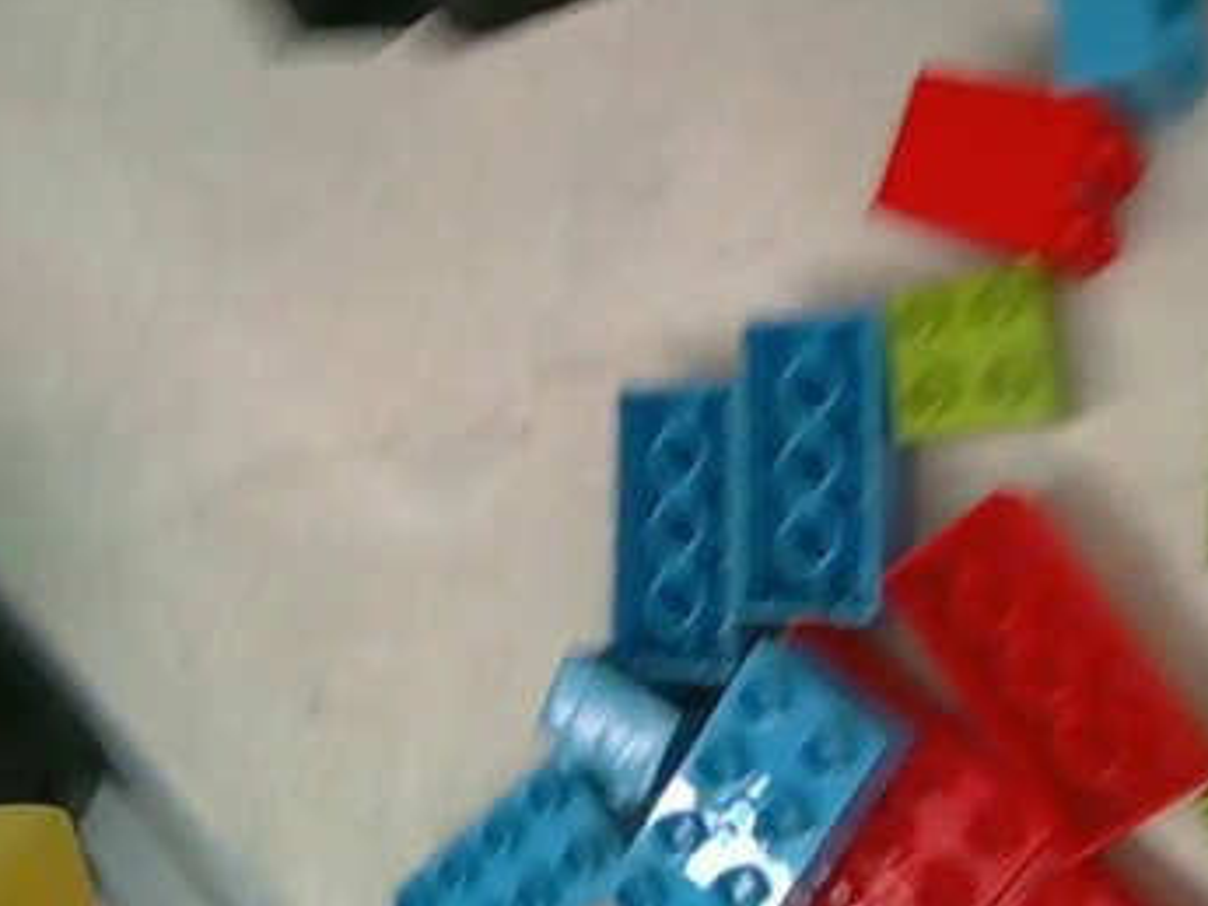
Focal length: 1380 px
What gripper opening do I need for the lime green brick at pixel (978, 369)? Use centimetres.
3 centimetres.
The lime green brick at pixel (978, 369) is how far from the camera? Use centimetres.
27 centimetres.
